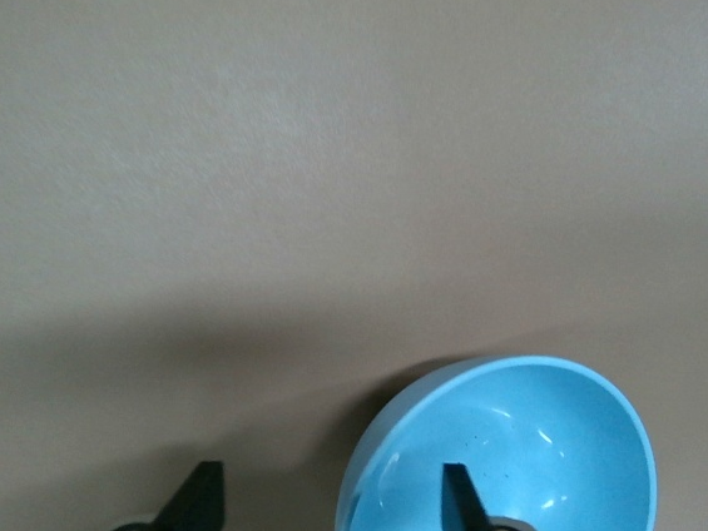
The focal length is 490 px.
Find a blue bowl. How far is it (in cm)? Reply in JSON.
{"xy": [548, 437], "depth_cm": 21.7}
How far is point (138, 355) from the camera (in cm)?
18.3
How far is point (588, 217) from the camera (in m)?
0.234
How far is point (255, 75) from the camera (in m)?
0.184
